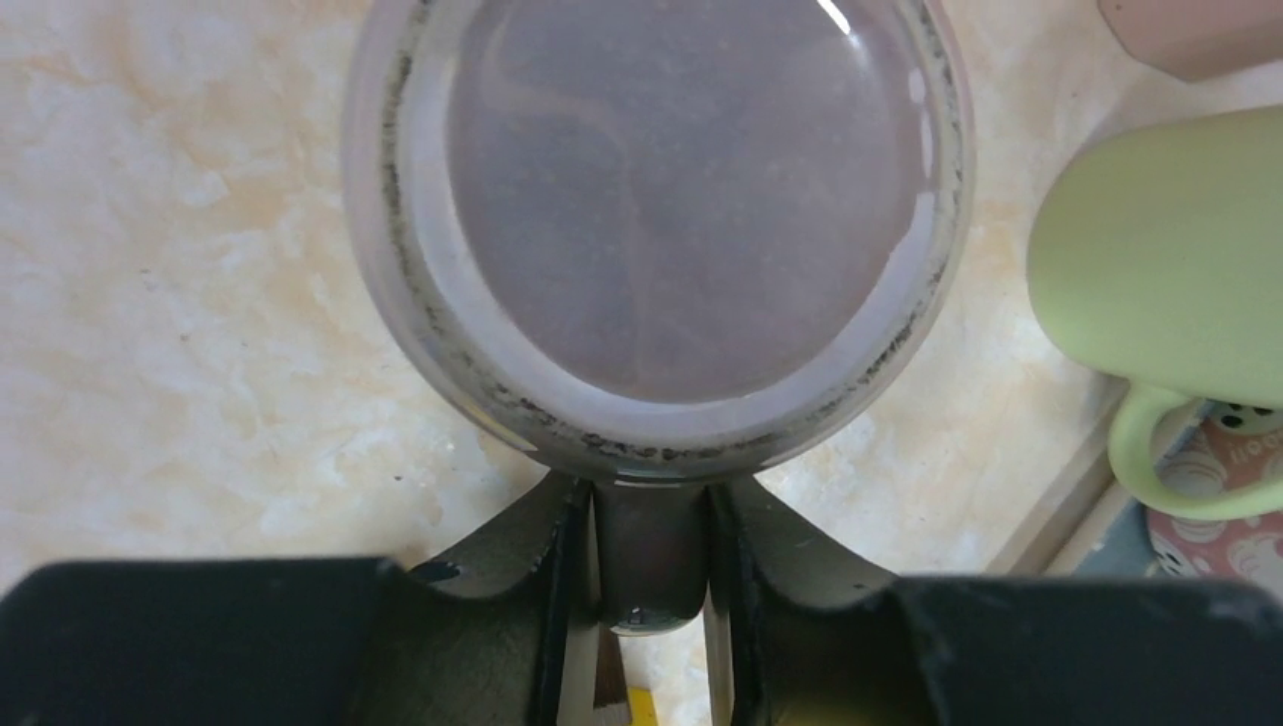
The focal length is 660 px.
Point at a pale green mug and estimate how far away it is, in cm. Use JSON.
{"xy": [1156, 241], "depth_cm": 17.0}
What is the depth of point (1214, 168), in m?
0.162
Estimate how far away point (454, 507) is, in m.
0.203
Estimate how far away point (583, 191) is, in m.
0.094
